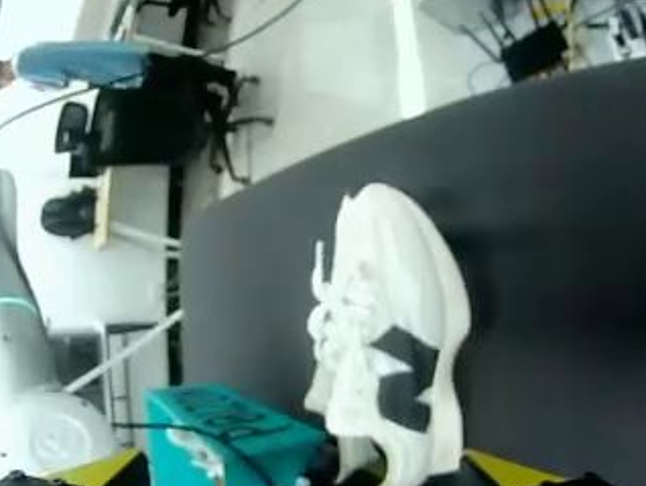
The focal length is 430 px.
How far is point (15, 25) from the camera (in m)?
2.396
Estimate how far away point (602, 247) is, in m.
0.276
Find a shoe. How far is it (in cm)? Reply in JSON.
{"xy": [393, 314], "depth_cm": 33.9}
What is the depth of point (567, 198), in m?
0.299
